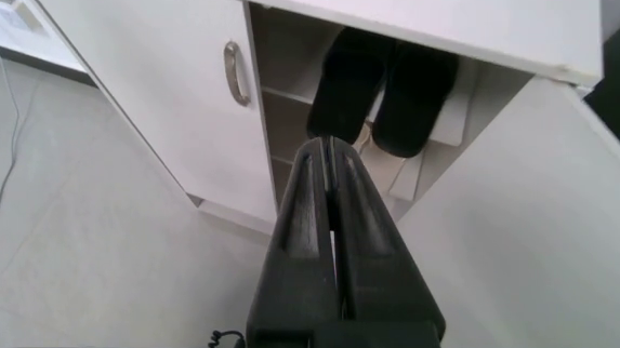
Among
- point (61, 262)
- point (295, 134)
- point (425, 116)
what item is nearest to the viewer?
point (425, 116)

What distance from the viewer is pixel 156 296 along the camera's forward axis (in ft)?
3.306

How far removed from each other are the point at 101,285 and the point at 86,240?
5.97 inches

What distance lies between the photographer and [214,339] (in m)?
0.962

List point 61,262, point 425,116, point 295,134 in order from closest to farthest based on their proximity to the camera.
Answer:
point 425,116 < point 295,134 < point 61,262

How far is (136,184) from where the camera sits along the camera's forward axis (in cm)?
112.2

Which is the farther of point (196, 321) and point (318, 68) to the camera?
point (196, 321)

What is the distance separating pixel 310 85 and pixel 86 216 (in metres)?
0.916

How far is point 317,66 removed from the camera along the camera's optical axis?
0.595 m

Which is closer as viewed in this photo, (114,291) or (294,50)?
(294,50)

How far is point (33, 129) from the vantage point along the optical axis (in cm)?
121.1

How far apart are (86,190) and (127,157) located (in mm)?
164

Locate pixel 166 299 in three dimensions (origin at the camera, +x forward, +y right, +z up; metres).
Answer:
(1.004, -0.413, -0.361)

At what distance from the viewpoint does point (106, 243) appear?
1060 mm

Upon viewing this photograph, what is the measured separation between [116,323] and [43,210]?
0.450m

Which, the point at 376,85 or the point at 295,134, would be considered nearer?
the point at 376,85

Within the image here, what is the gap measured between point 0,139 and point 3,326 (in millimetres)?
634

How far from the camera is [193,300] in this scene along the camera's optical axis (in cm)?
100.1

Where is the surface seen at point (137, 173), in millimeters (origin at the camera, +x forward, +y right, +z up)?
(1134, -561, 2)

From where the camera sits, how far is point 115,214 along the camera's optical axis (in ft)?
3.572

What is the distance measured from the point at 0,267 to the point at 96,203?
333 millimetres

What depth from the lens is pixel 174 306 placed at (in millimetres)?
1000

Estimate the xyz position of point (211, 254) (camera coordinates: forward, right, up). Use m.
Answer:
(1.037, -0.291, -0.237)
